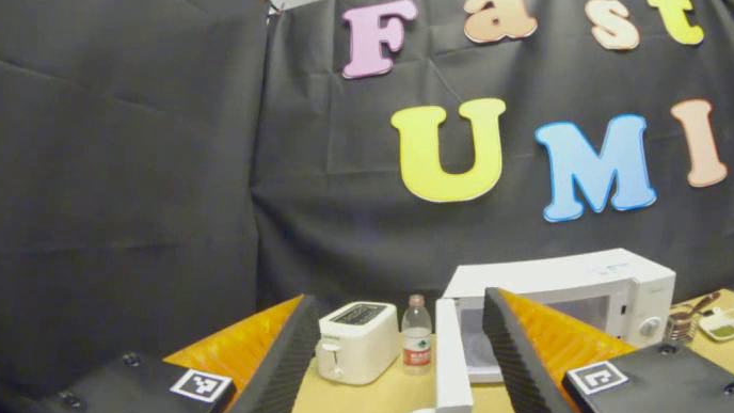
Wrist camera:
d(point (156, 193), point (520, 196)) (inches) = 38.9
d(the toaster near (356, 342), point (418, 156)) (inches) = 24.1
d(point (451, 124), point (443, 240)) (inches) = 15.4
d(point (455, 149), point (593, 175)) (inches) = 16.8
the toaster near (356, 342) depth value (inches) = 25.8
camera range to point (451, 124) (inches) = 38.1
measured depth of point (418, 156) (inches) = 38.7
